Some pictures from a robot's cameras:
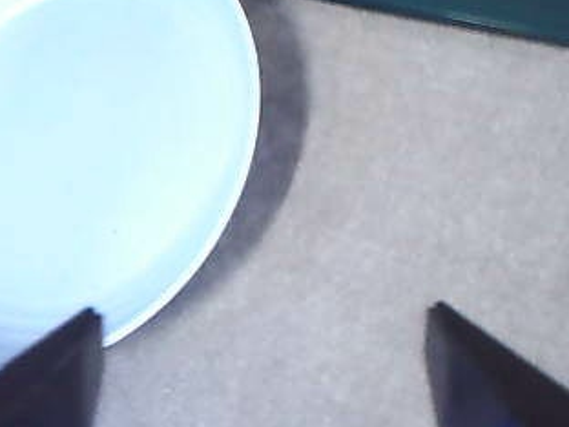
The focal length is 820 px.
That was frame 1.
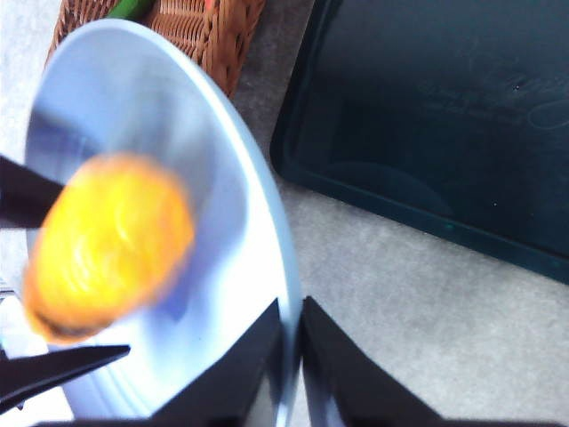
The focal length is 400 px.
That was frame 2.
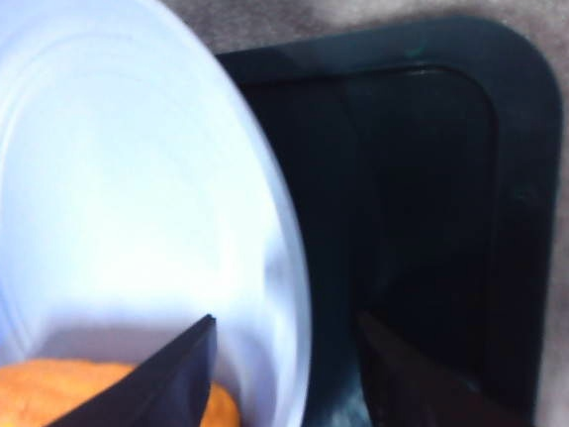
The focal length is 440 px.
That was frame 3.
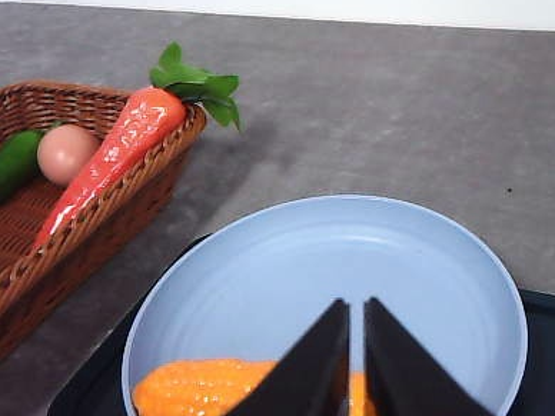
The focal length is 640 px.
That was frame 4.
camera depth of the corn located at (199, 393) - 288 millimeters
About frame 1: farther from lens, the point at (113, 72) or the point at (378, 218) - the point at (113, 72)
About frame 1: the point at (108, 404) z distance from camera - 321 millimeters
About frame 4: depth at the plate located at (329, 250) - 400 millimeters
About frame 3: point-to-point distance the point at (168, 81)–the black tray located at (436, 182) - 84 millimeters
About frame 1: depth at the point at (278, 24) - 336 millimeters
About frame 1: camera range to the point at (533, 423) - 88 millimeters
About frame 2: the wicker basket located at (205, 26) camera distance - 241 millimeters
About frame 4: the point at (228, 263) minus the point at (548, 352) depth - 75 millimeters
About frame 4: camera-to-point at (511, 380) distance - 282 millimeters
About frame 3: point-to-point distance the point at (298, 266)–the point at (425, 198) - 40 millimeters
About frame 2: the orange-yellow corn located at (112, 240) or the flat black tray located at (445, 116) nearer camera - the orange-yellow corn
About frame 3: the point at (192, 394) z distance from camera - 99 millimeters
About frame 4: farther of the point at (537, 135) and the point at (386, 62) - the point at (386, 62)
